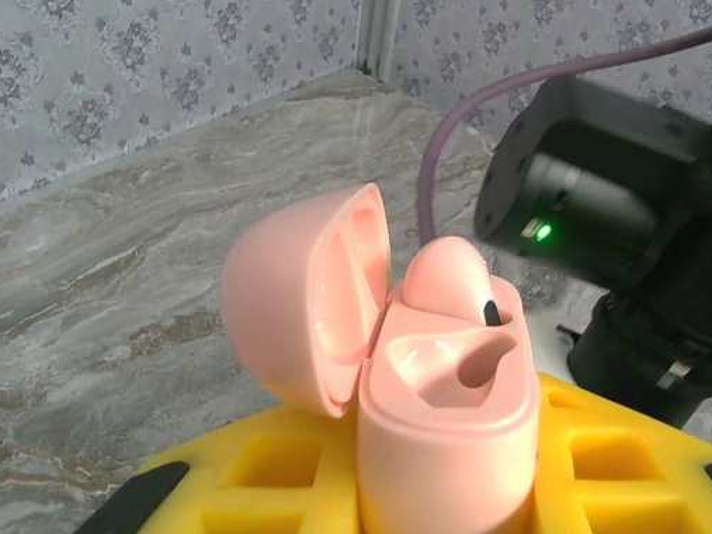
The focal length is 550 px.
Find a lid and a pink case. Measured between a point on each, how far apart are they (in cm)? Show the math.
Lid: pixel (306, 277), depth ≈ 5.7 cm
Pink case: pixel (447, 382), depth ≈ 6.9 cm
Difference in the image plane ≈ 2.1 cm
Depth difference = 6.9 - 5.7 = 1.2 cm
Distance = sqrt(difference in the image plane^2 + depth difference^2) = sqrt(2.1^2 + 1.2^2) = 2.4 cm
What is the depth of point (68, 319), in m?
0.397
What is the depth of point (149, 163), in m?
0.552
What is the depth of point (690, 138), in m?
0.183
